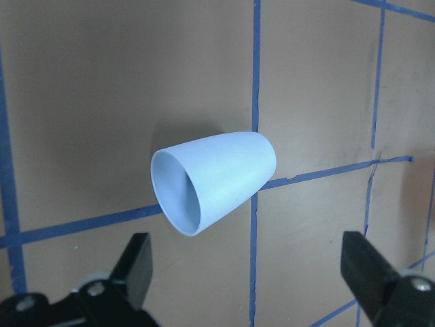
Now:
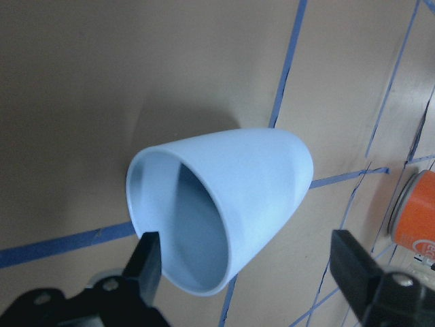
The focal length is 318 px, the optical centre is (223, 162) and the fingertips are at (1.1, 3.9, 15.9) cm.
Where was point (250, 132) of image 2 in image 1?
[225, 136]
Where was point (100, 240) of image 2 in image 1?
[142, 216]
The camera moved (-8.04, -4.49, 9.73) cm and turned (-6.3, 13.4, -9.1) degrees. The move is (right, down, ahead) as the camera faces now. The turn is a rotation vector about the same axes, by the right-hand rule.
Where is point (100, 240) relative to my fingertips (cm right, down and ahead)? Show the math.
Match in image 1: (142, 216)
Lens distortion: small
Without the rotation = (142, 216) rotated by (6.3, -13.4, 9.1) degrees = (52, 163)
Disparity in y = 163 - 240 = -77 px
Pixels from centre = 163 - 162 = 1 px
Depth = (focal length × move down - pixels from centre × move ahead) / disparity = (318 × (-4.49) - 1 × 9.73) / (-77) = (-1427.82 - 9.73) / (-77) = -1437.55 / (-77) = 18.7 cm
Right of the camera = (x - centre x) × depth / focal length = (100 - 223) × 18.7 / 318 = -7.2 cm
Down from the camera = (y - centre y) × depth / focal length = (240 - 162) × 18.7 / 318 = 4.6 cm
From the fingertips = (right, down, depth) - fingertips = (-7.2, 4.6, 18.7) - (1.1, 3.9, 15.9) = (-8.3, 0.7, 2.8) cm
Between the fingers? no
